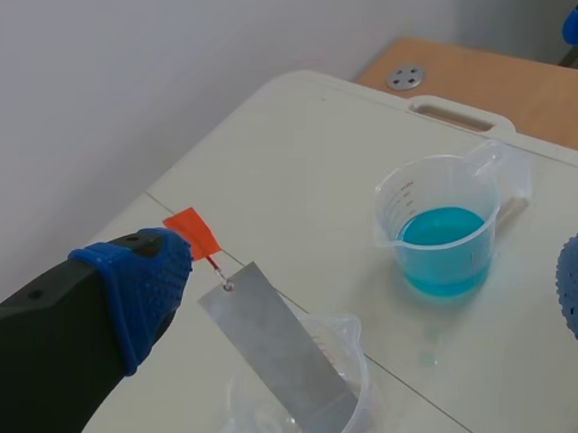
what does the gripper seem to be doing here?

dipping a strip into a cup

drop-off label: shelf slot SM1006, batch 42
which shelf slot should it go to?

slot SM1006

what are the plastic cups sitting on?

a cream-white board

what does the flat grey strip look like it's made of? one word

metal

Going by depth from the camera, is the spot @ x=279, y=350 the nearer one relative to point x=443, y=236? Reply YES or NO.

YES

